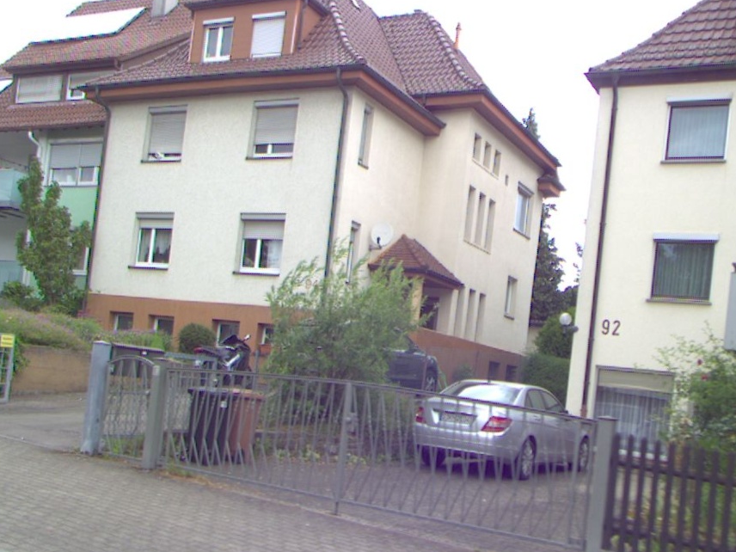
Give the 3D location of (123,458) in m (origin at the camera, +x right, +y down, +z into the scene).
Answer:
(-2.80, 2.03, 9.80)

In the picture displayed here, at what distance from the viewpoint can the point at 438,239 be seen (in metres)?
24.0

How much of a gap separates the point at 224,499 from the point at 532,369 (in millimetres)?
15190

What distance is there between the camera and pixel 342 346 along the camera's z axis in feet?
40.0

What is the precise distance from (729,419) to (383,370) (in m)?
5.26

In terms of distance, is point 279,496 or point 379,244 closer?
point 279,496

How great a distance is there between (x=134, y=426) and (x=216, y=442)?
7.28ft

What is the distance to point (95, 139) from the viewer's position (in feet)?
90.6

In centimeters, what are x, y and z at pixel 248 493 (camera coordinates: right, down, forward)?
(-126, 219, 882)

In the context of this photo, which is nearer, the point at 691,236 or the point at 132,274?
the point at 691,236

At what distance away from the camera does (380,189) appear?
2270 centimetres

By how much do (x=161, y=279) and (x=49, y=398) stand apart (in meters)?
8.27

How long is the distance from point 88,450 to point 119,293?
15.1 metres

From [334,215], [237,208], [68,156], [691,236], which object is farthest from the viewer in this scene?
[68,156]

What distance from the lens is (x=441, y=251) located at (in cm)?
2386

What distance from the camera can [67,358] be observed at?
16.6 m

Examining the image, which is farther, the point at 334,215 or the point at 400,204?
the point at 400,204

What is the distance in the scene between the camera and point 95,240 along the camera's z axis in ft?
82.8

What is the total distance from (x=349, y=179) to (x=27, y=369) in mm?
8929

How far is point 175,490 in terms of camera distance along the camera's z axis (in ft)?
27.8

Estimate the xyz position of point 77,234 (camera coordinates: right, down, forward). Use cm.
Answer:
(-813, -107, 2475)

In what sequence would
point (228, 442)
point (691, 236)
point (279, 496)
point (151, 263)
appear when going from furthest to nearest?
point (151, 263) → point (691, 236) → point (228, 442) → point (279, 496)

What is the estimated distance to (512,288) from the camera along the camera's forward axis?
27705mm
